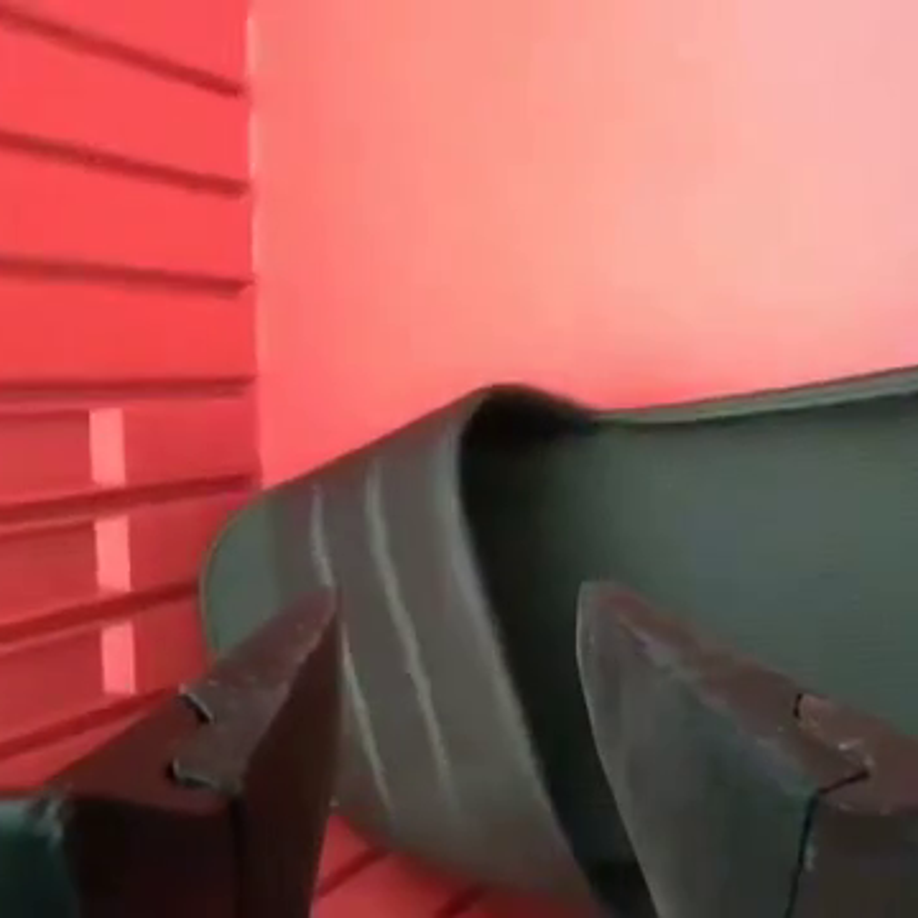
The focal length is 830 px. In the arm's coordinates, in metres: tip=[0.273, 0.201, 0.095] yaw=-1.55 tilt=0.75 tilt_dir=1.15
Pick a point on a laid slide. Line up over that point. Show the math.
Laid slide: pixel (906, 526)
Where the gripper would land: (669, 547)
Error right in the picture ≈ 0.040 m
Error up in the picture ≈ 0.007 m
Picture right, in the arm's axes = (cos(yaw), sin(yaw)) = (cos(-1.55), sin(-1.55)) = (0.021, -1.000)
Picture up, in the arm's axes = (-sin(yaw), cos(yaw)) = (1.000, 0.021)
Move = error right · picture right + error up · picture up = 0.040 · (0.021, -1.000) + 0.007 · (1.000, 0.021) = (0.008, -0.040) m
Target = tip + move = (0.273, 0.201) + (0.008, -0.040) = (0.281, 0.161) m
Length of the move = √(0.008² + (-0.040)²) = 0.041 m
Already lined up (within 0.02 m)? 0.041 ≥ 0.02, so no
